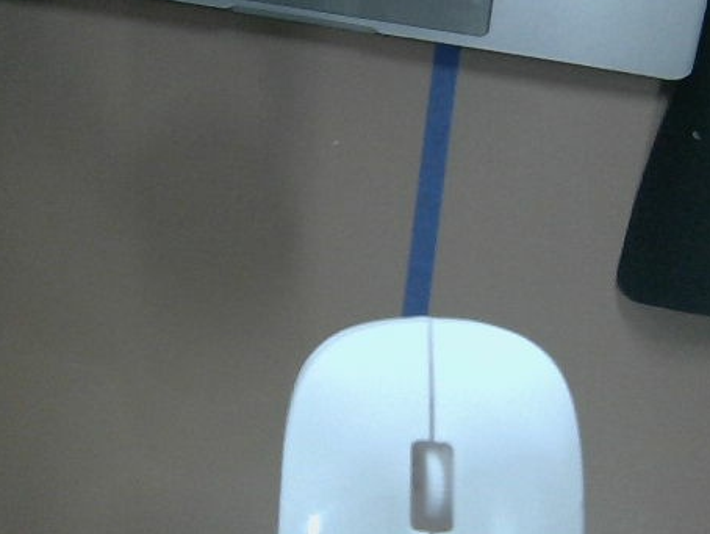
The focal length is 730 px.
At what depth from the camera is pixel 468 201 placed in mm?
282

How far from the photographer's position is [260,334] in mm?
278

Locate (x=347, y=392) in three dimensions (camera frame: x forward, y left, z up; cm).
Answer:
(12.4, 0.1, -2.1)

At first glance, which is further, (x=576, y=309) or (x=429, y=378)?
(x=576, y=309)

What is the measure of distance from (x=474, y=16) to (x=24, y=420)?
0.23 m

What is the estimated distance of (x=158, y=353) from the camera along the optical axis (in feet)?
0.90

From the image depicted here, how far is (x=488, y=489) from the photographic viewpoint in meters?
0.12

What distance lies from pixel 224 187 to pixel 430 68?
9.1 cm

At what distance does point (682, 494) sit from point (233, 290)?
200 millimetres

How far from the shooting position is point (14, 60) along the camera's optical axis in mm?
263

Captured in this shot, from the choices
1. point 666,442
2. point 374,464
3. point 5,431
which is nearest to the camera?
point 374,464

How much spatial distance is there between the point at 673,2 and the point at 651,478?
0.19 m

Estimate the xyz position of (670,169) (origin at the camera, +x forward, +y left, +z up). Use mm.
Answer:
(281, -123, 38)

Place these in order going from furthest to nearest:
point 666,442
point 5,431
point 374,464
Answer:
1. point 666,442
2. point 5,431
3. point 374,464

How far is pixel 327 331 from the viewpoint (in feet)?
0.92

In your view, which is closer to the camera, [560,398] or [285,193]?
[560,398]

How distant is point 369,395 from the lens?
0.407ft

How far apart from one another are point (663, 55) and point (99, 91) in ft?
0.71

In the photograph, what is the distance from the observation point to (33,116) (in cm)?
26.5

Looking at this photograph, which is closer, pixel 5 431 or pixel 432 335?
pixel 432 335

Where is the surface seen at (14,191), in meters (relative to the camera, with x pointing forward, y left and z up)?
(0.266, 0.124, 0.027)

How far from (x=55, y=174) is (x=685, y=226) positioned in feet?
0.78

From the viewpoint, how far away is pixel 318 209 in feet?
0.91
